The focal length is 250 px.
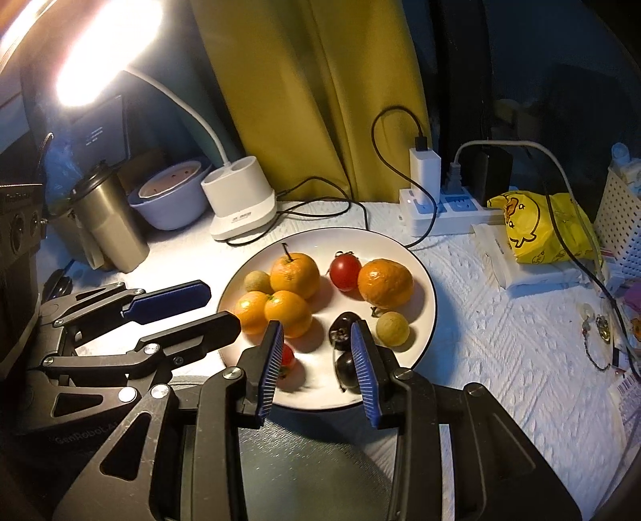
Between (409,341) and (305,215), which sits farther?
(305,215)

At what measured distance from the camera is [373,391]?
72 millimetres

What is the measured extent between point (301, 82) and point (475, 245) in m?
0.258

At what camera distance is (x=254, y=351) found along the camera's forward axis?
0.096 m

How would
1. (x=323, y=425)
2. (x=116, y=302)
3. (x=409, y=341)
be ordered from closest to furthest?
1. (x=116, y=302)
2. (x=323, y=425)
3. (x=409, y=341)

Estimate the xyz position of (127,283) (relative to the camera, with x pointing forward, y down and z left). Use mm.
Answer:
(285, 31, 279)

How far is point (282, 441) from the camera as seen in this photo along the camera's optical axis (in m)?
0.133

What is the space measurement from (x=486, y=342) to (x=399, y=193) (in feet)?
0.714

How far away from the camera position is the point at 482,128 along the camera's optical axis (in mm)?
239

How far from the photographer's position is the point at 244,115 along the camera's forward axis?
281mm

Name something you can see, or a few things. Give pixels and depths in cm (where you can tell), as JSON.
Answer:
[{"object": "white plate", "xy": [425, 281], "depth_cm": 18.1}, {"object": "purple bowl", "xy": [168, 204], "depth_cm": 30.5}, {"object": "steel tumbler", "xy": [108, 225], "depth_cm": 25.0}, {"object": "power strip", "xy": [441, 209], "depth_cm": 24.8}, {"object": "yellow bag", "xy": [537, 225]}, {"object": "tomato", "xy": [287, 357]}]

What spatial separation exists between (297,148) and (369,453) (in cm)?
33.3

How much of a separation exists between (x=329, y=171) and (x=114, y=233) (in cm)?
32.2

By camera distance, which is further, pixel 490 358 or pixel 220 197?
pixel 220 197

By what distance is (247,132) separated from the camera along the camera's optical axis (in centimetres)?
30.4

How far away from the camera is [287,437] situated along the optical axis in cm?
13.5

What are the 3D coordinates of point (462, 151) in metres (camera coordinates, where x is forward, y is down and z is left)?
(0.228, -0.128, -0.167)

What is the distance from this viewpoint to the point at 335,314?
0.656ft
